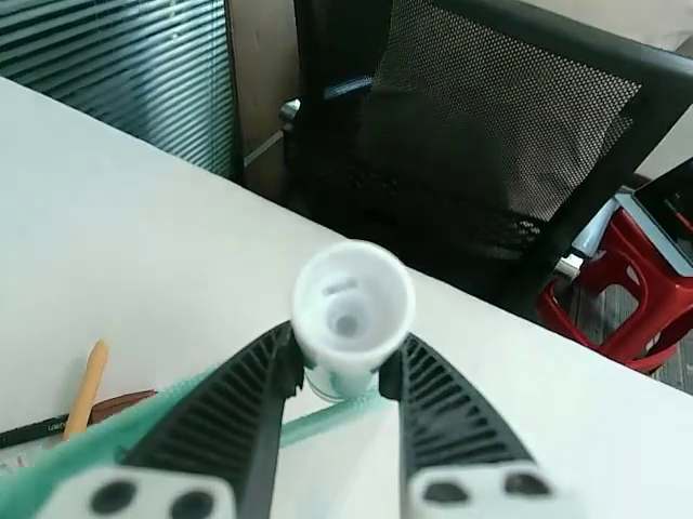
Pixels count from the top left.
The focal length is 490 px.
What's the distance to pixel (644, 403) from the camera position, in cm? 41 centimetres from the camera.
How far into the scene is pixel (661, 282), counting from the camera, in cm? I'd estimate 103 centimetres.
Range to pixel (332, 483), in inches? Close to 13 inches.
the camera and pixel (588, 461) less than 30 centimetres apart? no
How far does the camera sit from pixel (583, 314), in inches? Looks like 56 inches.
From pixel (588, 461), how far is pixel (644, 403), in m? Just about 0.08 metres.
